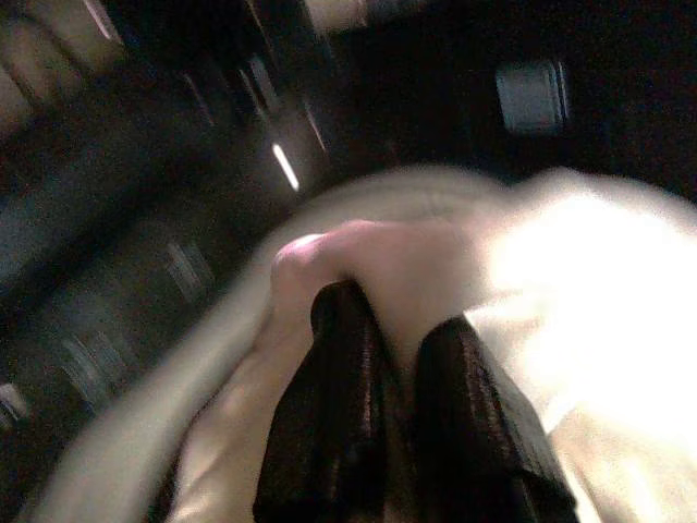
### Out of the surface at (x=323, y=266) and the surface at (x=535, y=423), which is closer in?
The surface at (x=535, y=423).

### depth from camera for the surface at (x=626, y=75)
About 211 millimetres.

### Let me know the depth of the surface at (x=431, y=374).
About 66 millimetres.

